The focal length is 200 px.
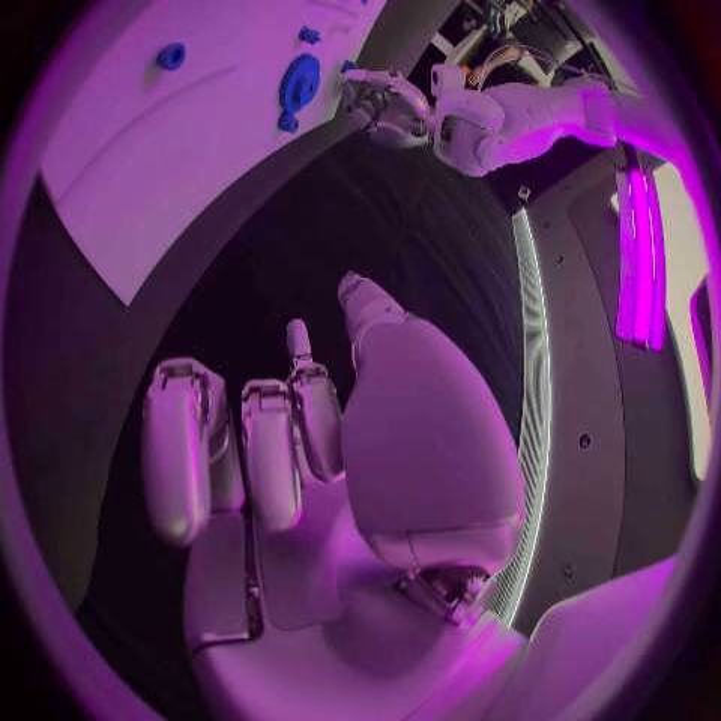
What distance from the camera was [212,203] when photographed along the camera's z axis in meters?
0.161

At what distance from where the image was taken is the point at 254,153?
6.72 inches

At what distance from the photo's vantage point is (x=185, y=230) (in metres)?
0.144

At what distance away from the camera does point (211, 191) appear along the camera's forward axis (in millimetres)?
147

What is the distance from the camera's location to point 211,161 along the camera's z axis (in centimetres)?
12.3

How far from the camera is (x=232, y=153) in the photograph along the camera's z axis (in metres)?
0.140

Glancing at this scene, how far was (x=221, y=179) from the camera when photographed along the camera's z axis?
15.1cm

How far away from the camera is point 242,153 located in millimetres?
154
